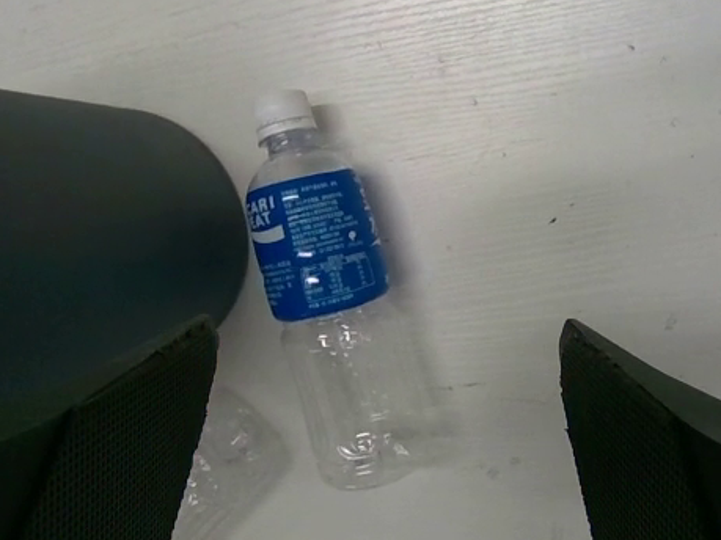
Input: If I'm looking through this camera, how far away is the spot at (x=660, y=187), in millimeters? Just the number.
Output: 300
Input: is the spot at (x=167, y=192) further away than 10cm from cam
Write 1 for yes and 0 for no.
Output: 1
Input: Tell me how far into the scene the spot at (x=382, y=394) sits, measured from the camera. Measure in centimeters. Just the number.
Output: 37.3
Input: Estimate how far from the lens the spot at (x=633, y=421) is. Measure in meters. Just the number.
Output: 0.094
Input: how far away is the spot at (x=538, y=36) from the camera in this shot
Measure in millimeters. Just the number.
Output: 305
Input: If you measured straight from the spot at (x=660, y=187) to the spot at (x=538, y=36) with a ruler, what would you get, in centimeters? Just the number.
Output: 9.9
